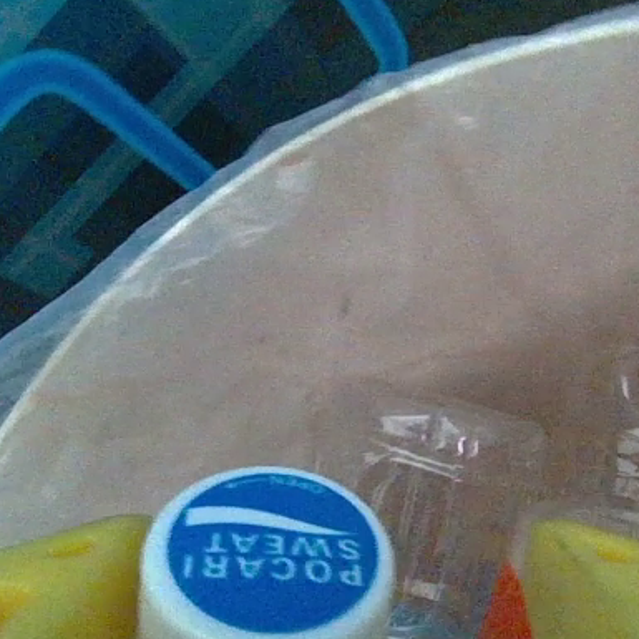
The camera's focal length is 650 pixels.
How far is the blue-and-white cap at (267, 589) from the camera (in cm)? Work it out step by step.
Real size ≈ 2.7 cm
Endpoints: (141, 589), (392, 589)
Apparent size = 392 - 141 = 251 px
Depth = focal length × real size / apparent size = 650 × 2.7 / 251 = 7.0 cm
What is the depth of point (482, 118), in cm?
12.0
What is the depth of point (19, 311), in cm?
32.2
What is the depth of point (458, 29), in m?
0.34
